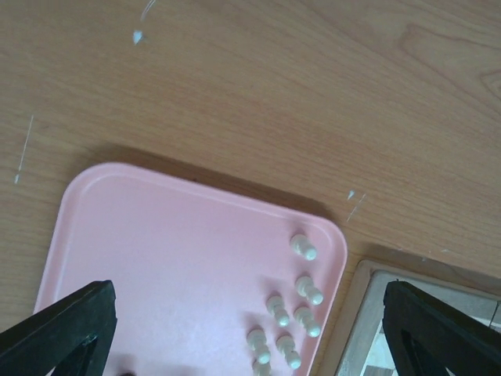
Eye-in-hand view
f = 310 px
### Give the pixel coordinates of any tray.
(156, 251)

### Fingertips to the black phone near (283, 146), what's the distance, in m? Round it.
No black phone in this image

